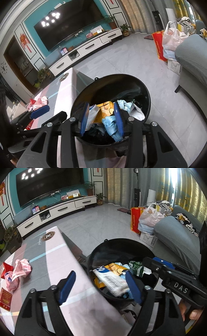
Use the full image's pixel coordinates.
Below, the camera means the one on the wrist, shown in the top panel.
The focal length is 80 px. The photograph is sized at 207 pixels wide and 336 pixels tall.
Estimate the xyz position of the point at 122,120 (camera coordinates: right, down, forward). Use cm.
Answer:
(2.2, 4.0, 7.9)

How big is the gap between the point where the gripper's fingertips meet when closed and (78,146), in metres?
0.134

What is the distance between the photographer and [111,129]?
0.632 feet

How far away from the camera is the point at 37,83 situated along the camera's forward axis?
247.6 cm

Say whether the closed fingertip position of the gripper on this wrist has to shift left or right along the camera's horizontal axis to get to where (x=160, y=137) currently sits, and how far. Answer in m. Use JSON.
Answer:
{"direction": "right", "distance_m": 0.053}

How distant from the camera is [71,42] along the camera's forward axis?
171.9 centimetres

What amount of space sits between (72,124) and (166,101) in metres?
0.664

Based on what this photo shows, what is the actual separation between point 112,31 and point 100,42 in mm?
438

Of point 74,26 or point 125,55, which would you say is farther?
point 74,26

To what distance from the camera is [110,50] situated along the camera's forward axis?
1.585 meters

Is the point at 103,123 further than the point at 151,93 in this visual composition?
No

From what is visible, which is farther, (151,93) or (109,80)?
(151,93)

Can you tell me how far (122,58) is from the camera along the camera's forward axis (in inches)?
45.60

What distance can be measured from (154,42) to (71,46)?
1906mm

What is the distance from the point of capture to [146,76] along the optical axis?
0.720 meters

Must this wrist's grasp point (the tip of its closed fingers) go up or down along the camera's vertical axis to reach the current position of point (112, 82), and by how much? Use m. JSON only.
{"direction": "up", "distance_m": 0.044}

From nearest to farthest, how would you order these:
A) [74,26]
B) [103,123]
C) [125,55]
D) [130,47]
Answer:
[103,123] → [125,55] → [130,47] → [74,26]

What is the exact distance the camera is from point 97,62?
141.6 centimetres

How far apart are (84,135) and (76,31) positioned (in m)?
2.102

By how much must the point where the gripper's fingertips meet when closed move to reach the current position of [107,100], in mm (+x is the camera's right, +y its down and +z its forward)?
(17, 28, 180)

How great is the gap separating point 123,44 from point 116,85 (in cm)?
156.1

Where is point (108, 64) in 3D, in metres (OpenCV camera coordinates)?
(0.096, -0.302, 1.202)

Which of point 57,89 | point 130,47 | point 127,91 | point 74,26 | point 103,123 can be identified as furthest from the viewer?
point 74,26

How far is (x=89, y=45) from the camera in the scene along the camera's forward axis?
1665mm

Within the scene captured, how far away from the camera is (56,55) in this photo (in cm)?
161.0

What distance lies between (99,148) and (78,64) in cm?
179.9

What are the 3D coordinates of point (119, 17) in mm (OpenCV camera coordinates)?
(487, -1896, 1659)
